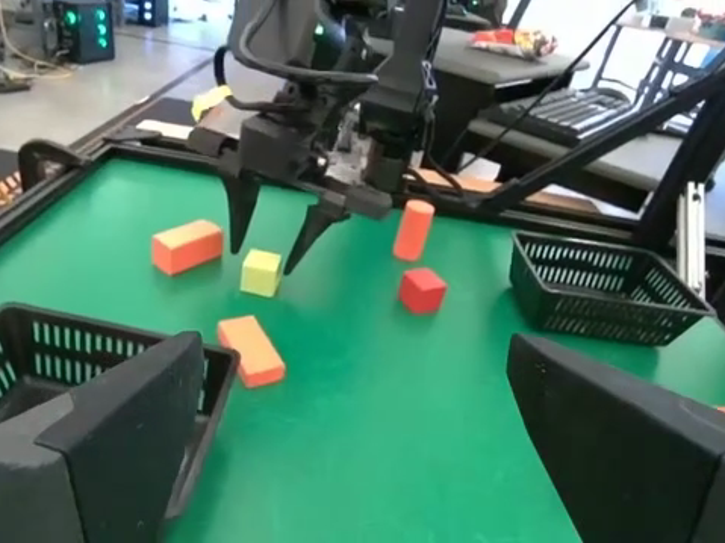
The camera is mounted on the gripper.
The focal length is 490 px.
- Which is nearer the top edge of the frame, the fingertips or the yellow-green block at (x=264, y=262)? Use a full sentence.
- The yellow-green block at (x=264, y=262) is closer to the top edge than the fingertips.
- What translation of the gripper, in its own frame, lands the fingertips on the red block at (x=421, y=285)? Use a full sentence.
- In the end effector's own frame, reaching the red block at (x=421, y=285) takes a move of 9.0 cm to the right, 10.5 cm down and 31.9 cm forward.
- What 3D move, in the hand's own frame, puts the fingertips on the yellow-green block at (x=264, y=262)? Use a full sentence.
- The hand-frame displacement from the fingertips to the yellow-green block at (x=264, y=262) is 5.2 cm to the left, 8.3 cm down and 31.9 cm forward.
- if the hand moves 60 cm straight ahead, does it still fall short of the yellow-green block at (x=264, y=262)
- nope
